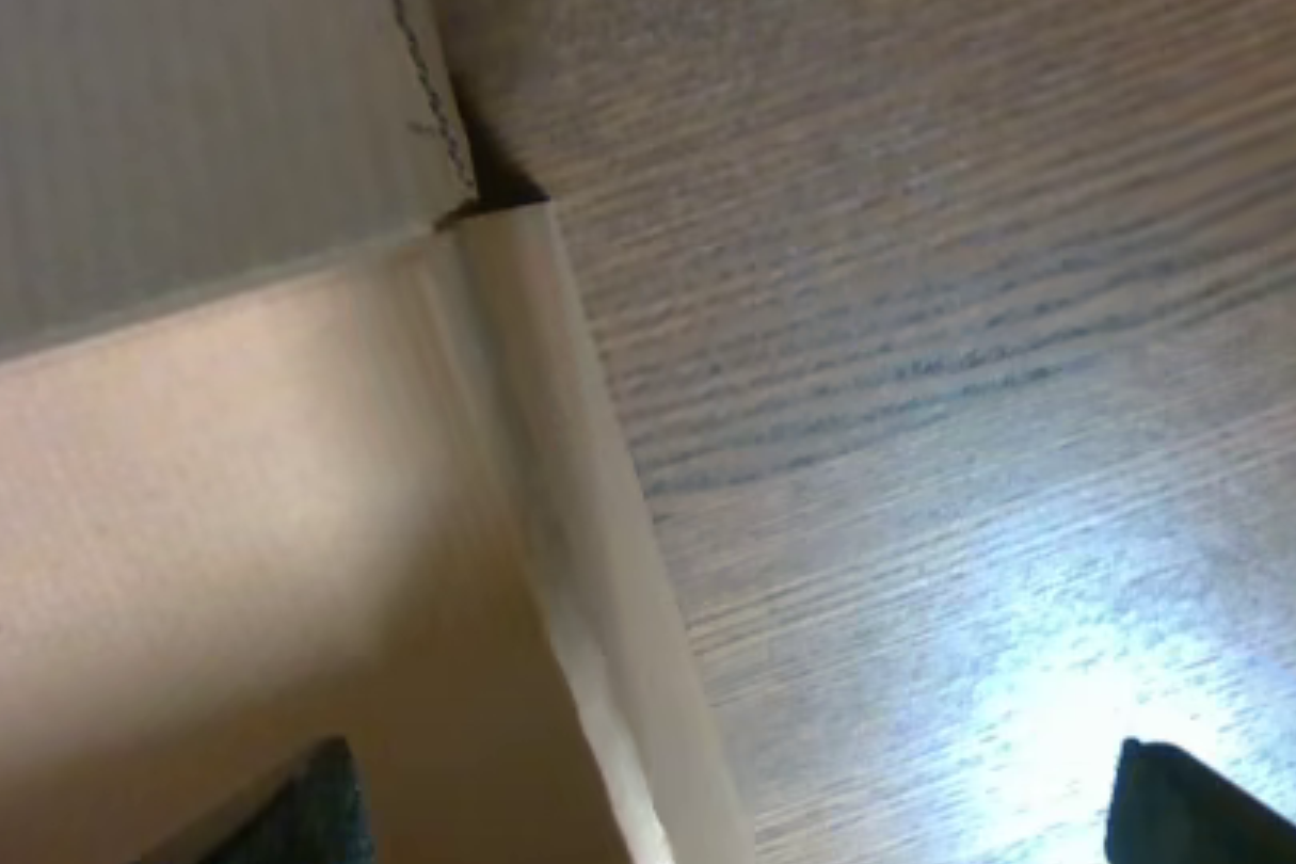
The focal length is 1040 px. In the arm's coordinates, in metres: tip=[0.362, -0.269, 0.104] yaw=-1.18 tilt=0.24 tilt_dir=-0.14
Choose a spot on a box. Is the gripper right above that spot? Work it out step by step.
Box: pixel (190, 510)
Where the gripper would land: (677, 465)
Offset right in the image ≈ -0.090 m
Offset up in the image ≈ -0.005 m
Image right, in the arm's axes = (cos(yaw), sin(yaw)) = (cos(-1.18), sin(-1.18)) = (0.381, -0.925)
Image up, in the arm's axes = (-sin(yaw), cos(yaw)) = (0.925, 0.381)
Move = offset right × image right + offset up × image up = -0.090 × (0.381, -0.925) + (-0.005) × (0.925, 0.381) = (-0.039, 0.081) m
Target = tip + move = (0.362, -0.269) + (-0.039, 0.081) = (0.323, -0.188) m
Length of the move = √((-0.039)² + 0.081²) = 0.090 m
Lined up (within 0.02 m)? 0.090 ≥ 0.02, so no
